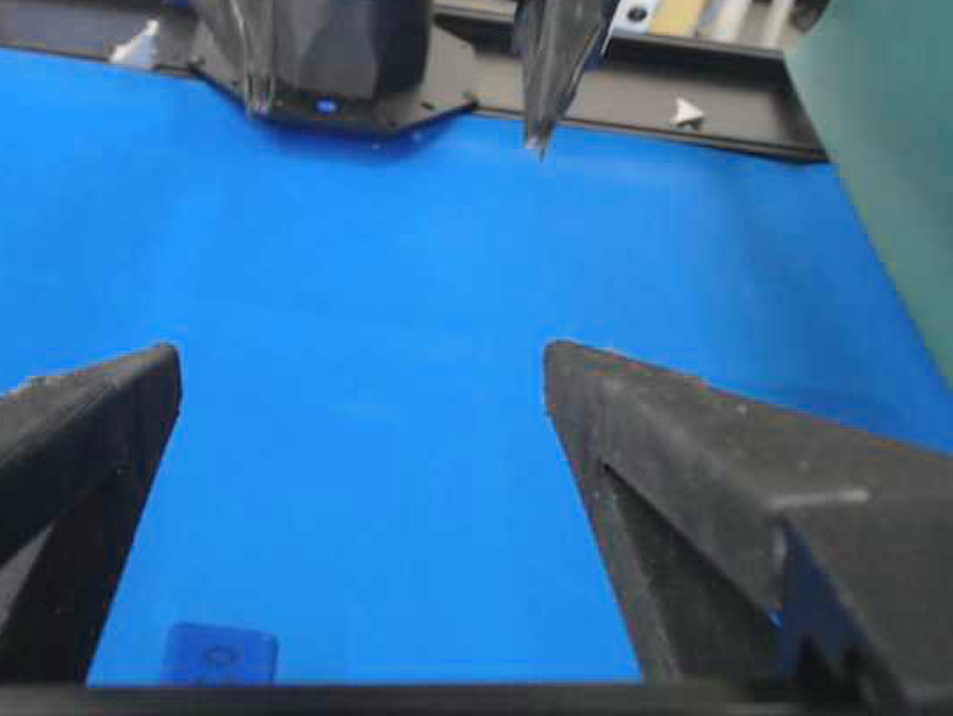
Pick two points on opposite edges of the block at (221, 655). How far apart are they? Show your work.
True size ≈ 4.2 cm
Opposite edges: (163, 651), (276, 660)
Apparent size = sqrt((276 - 163)^2 + (660 - 651)^2) = 113 px
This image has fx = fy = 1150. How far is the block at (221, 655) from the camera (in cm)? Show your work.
Distance = focal length * true size / apparent size = 1150 * 4.2 / 113 = 42.7 cm
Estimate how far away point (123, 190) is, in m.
0.664
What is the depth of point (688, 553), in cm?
12.4
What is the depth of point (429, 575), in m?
0.492
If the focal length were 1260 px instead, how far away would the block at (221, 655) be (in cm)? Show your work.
Distance = focal length * true size / apparent size = 1260 * 4.2 / 113 = 46.8 cm
